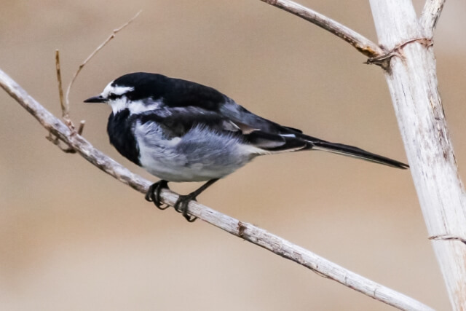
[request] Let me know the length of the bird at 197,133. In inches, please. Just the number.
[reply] 7.2
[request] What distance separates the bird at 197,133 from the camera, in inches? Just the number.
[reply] 20.3
